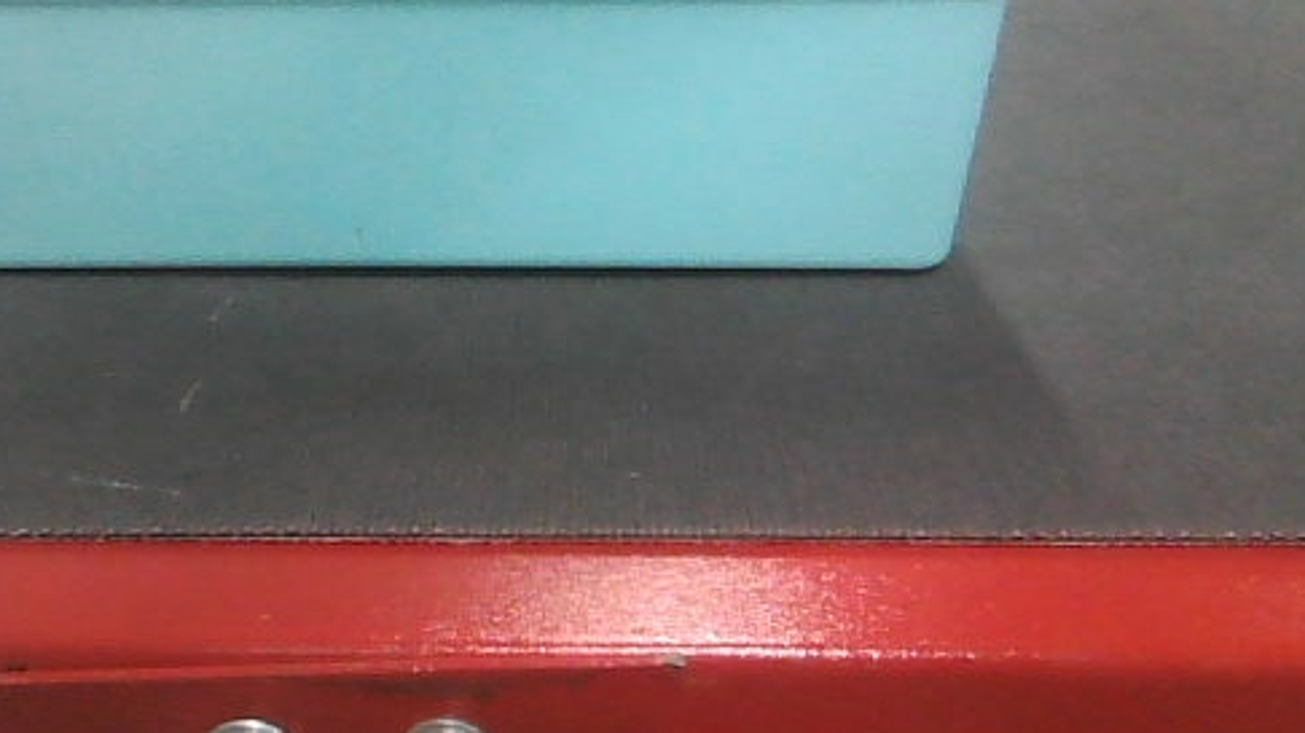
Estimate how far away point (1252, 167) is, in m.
0.46
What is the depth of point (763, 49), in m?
0.36
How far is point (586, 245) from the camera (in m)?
0.39
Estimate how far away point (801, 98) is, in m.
0.37
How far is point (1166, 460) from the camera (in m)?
0.30
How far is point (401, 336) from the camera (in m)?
0.37
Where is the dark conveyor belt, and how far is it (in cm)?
(1158, 291), 38.2 cm
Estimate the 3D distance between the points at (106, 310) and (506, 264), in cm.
11.7
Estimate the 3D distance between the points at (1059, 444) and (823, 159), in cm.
10.1
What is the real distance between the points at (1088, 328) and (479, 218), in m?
0.17
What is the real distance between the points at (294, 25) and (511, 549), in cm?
15.7
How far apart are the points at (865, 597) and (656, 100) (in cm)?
15.2
